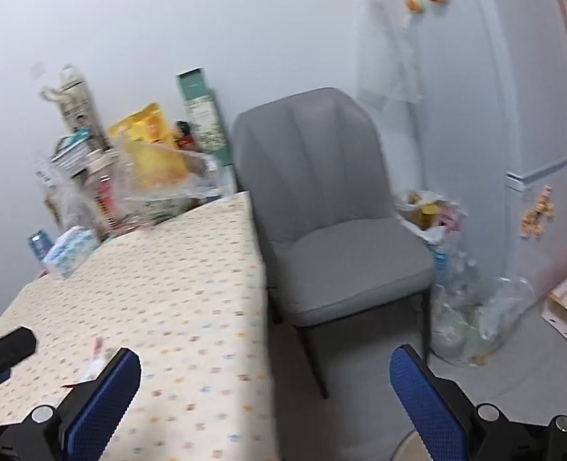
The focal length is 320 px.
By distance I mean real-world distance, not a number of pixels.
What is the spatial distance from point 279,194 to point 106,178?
0.56m

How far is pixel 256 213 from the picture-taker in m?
1.00

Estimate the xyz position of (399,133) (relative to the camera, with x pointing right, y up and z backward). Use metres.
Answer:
(0.469, 0.396, -1.170)

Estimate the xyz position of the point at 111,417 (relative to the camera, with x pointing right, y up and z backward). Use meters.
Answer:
(-0.052, -0.056, -0.073)

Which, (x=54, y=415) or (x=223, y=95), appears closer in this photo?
(x=54, y=415)

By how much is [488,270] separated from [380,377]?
549mm

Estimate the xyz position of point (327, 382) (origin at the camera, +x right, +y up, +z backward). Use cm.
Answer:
(16.3, -53.3, -102.0)

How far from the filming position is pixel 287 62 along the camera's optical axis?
3.337ft

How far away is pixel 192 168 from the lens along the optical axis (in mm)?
650

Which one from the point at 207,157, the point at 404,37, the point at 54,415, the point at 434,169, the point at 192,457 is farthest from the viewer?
the point at 434,169

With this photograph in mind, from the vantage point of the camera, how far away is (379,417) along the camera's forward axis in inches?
32.90

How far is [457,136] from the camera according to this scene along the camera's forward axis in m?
0.91

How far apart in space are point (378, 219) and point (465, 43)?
2.120 feet

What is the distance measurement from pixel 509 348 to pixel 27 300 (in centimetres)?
149.6

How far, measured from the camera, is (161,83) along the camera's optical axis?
97.8cm

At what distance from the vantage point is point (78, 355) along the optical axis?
1.098ft

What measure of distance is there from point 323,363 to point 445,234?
64.5 cm

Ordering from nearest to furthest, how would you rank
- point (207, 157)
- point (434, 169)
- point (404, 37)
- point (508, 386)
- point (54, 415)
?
point (54, 415), point (207, 157), point (508, 386), point (404, 37), point (434, 169)

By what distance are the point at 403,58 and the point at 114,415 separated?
1.23m

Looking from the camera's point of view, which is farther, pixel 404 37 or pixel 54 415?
pixel 404 37

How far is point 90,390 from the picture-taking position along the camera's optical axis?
7.1cm

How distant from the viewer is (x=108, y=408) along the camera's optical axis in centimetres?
7.3
